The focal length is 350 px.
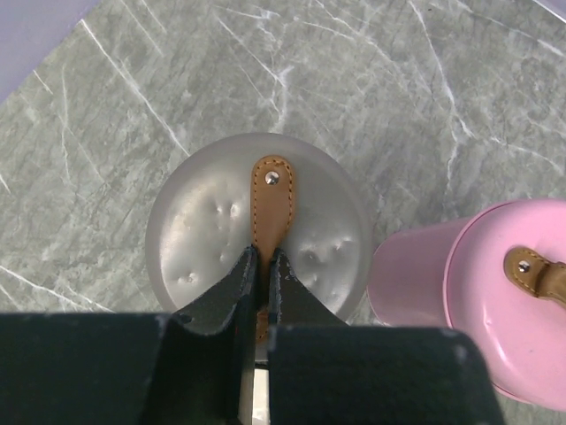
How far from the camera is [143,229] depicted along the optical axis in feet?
1.044

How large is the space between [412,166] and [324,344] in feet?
1.129

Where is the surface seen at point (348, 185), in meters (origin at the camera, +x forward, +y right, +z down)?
(0.159, 0.031, -0.013)

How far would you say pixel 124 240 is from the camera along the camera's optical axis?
0.316 meters

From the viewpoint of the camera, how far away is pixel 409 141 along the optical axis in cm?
35.0

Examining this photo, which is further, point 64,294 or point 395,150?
point 395,150

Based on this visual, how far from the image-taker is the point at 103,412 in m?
0.029

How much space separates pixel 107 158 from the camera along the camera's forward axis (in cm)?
32.5

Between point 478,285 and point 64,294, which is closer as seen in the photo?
point 478,285

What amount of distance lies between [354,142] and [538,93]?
0.214m

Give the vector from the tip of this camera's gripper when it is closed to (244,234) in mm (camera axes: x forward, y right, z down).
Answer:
(1, -10, -9)

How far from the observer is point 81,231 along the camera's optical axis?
1.030 feet

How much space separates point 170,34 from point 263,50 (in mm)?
96

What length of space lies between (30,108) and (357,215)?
0.338 m

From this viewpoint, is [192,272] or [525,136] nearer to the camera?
[192,272]

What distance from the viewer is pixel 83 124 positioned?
0.328 meters

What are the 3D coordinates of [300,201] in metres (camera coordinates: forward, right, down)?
(0.152, 0.008, -0.006)

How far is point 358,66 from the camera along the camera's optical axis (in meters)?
0.357

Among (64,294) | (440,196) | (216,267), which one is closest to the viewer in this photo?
(216,267)

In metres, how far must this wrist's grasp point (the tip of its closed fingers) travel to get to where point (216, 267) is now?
0.023

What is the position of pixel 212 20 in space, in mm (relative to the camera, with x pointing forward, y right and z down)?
(353, -71, -199)

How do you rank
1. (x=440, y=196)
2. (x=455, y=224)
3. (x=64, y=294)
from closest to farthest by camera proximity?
(x=455, y=224) → (x=64, y=294) → (x=440, y=196)

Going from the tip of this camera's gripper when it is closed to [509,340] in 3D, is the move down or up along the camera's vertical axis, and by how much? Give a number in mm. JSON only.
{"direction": "down", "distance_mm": 42}

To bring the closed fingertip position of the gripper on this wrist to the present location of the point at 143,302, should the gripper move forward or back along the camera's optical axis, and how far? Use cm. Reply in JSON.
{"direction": "forward", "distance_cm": 16.0}

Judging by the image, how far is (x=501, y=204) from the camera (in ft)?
0.628

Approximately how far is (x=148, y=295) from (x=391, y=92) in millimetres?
310

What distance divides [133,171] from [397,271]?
25.1 cm
